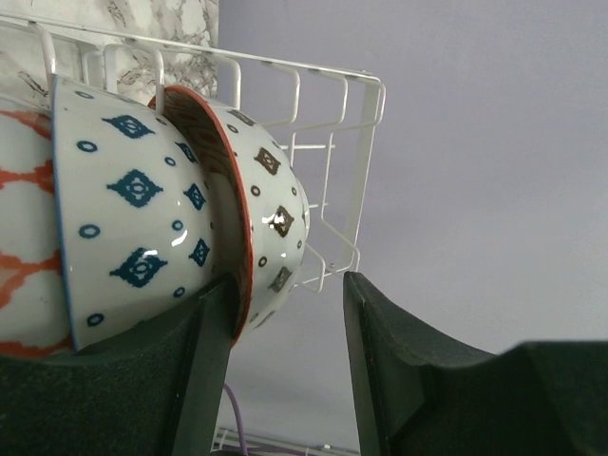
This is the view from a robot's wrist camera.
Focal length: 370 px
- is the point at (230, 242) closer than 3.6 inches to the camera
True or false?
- false
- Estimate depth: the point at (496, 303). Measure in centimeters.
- 56.7 centimeters
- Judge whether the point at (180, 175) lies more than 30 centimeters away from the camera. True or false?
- false
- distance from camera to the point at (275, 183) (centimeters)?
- 13.4 centimeters
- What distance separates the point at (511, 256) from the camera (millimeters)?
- 538 millimeters
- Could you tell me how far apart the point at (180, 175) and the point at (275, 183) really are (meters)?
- 0.034 meters
